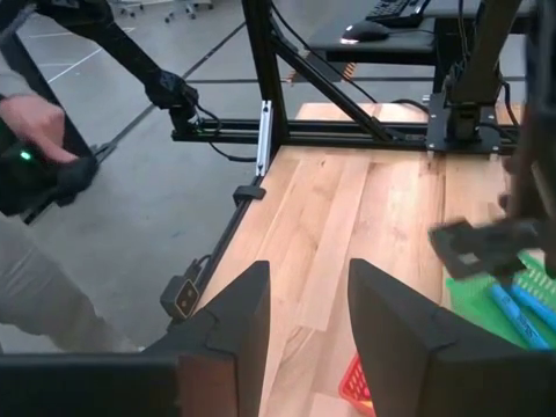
Should the gripper head left in the camera's view if it wants to get sideways closer to the blue marker @ (525, 328)?

No

The blue marker @ (525, 328) would fall on which page of a book spread, left or right, if the image is printed mirrored?

Left

